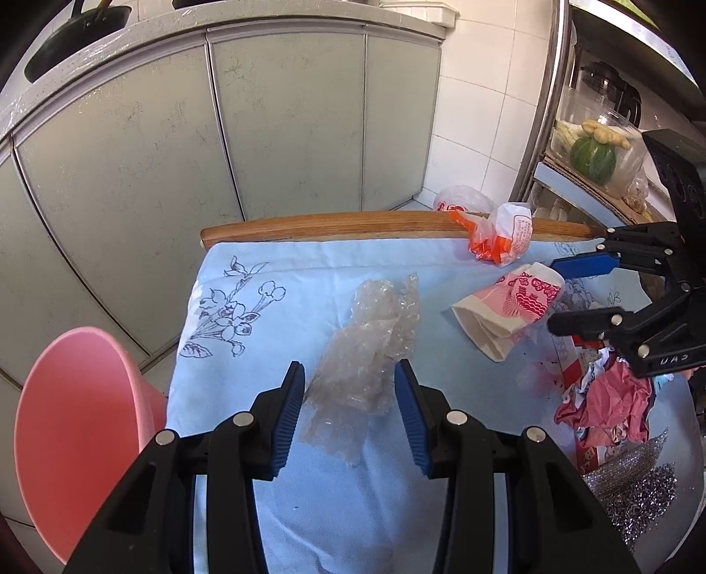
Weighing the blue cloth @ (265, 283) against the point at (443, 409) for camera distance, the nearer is the point at (443, 409).
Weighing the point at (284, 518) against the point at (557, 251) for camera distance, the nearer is the point at (284, 518).
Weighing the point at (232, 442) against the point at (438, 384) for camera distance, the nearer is the point at (232, 442).
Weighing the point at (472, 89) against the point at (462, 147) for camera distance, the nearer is the point at (472, 89).
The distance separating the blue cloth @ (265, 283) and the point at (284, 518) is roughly 15.8 centimetres.
